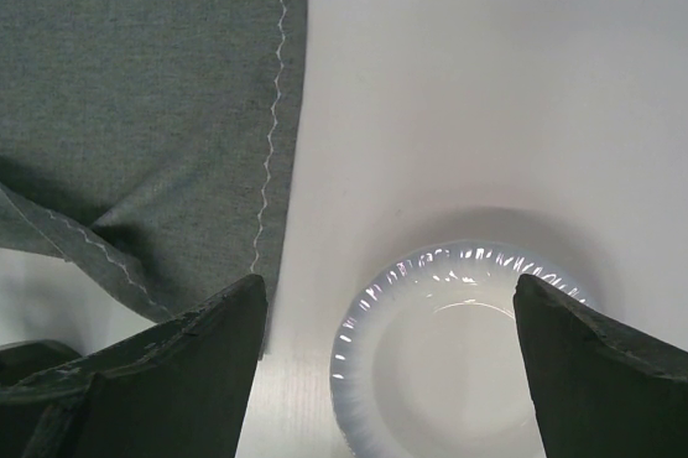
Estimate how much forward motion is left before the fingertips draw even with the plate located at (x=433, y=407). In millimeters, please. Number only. 48
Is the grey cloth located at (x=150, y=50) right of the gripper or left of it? left
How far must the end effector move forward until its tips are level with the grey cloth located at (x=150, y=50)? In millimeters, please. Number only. 294
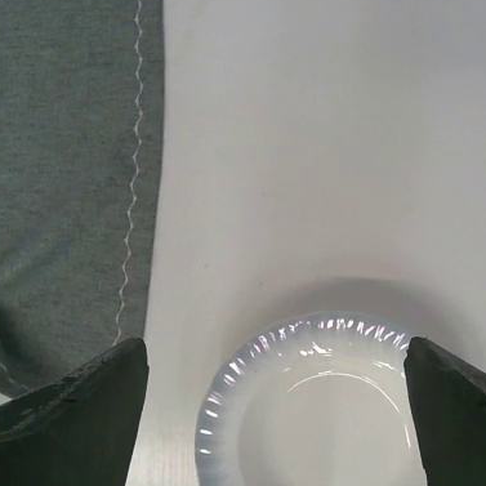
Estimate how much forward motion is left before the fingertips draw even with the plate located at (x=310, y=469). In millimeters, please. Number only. 57
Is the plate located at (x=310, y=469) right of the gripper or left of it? right
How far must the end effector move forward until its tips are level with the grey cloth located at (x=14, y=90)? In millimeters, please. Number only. 314
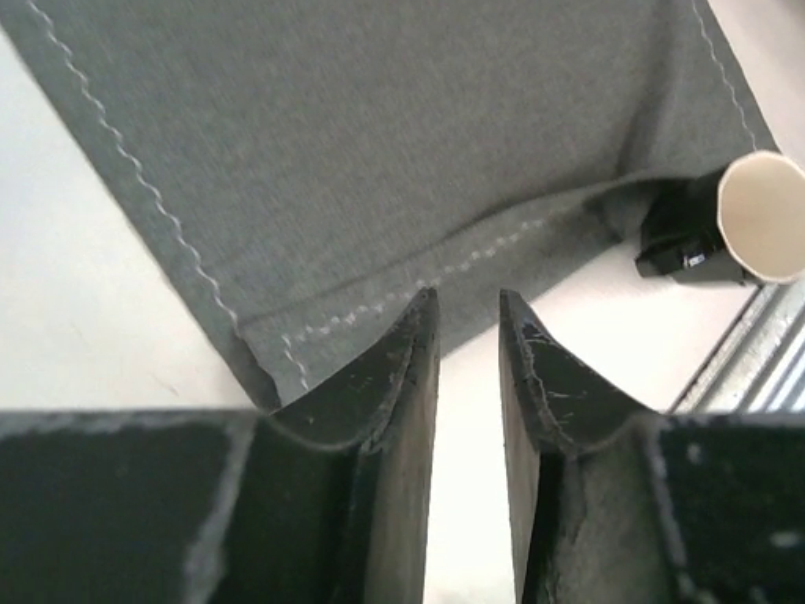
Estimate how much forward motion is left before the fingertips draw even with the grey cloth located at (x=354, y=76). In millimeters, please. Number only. 278
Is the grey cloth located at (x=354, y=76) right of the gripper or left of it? left
